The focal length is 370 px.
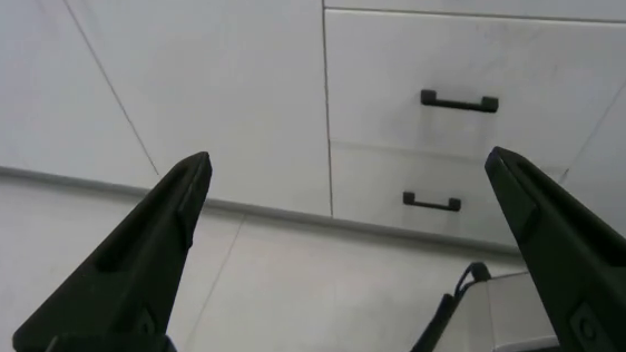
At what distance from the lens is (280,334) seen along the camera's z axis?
738 mm

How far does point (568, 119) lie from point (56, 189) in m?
1.152

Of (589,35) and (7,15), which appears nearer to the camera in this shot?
(589,35)

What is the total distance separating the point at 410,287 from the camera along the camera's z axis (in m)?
0.768

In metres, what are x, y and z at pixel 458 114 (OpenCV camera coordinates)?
(0.206, -0.088, 0.513)

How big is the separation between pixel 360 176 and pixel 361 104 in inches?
5.90

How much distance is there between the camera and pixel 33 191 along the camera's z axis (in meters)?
0.990

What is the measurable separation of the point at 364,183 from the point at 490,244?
322mm

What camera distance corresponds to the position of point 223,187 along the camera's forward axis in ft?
2.472

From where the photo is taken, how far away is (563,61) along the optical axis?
1.402ft

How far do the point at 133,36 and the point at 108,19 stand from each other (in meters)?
0.038

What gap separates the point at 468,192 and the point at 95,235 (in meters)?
0.857

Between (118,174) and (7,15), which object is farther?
(118,174)

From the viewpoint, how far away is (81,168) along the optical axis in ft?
2.747

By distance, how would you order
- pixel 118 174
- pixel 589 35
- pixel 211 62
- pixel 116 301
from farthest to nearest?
pixel 118 174, pixel 211 62, pixel 589 35, pixel 116 301

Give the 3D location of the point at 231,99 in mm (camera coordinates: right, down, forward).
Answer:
(-132, -122, 594)

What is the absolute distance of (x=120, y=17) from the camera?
0.539m

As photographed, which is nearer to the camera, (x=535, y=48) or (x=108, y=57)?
(x=535, y=48)

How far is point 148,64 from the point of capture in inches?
23.02

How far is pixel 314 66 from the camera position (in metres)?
0.518

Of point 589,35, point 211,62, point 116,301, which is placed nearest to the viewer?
point 116,301

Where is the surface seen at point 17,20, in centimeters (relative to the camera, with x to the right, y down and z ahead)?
(-46.6, -24.5, 59.2)

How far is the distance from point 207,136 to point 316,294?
1.309 ft
